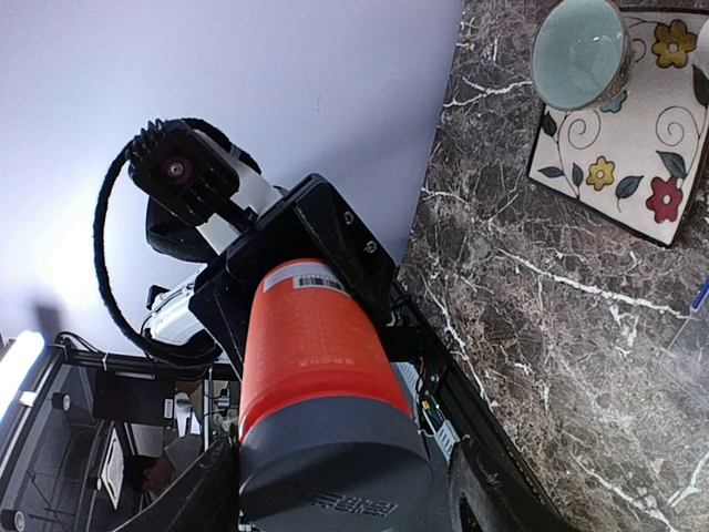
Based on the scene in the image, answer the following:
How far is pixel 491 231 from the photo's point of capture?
48.5cm

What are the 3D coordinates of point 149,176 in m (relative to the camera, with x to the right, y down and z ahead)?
(-0.089, -0.041, 0.154)

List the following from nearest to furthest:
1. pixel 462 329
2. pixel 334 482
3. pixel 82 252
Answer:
1. pixel 334 482
2. pixel 462 329
3. pixel 82 252

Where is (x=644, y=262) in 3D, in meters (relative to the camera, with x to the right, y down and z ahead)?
(0.263, -0.004, 0.261)

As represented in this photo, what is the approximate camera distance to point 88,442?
12.195ft

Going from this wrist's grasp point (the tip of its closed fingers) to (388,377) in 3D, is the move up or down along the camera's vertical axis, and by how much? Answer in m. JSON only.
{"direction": "up", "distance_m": 0.020}

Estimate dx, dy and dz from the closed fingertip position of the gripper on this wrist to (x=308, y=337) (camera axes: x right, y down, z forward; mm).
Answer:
(-11, -31, 18)

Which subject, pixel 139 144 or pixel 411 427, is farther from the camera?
pixel 139 144

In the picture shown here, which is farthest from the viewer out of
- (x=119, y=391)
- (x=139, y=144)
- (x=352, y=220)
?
(x=119, y=391)

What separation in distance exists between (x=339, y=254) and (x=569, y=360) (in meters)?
0.307

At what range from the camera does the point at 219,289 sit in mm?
192

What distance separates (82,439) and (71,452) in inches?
11.08

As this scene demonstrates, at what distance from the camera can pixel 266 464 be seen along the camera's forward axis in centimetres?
7.6

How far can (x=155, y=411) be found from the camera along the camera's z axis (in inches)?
34.17

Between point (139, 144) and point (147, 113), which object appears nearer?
point (139, 144)

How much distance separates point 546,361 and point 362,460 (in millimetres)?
365

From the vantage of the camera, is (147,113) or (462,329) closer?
(462,329)

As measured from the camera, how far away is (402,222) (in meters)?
0.768

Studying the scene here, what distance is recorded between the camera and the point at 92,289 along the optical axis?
675 mm

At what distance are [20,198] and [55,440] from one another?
433.9 centimetres

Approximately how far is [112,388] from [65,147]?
589 millimetres

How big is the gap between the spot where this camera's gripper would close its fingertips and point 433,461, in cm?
53.8

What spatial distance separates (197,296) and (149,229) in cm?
9.9

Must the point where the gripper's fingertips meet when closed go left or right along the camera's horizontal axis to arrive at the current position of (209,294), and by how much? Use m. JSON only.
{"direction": "left", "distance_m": 0.069}

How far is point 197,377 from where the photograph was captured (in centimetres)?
80.0

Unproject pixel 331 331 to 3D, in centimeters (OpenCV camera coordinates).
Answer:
(-0.4, 2.0, 11.5)

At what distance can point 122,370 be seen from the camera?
774mm
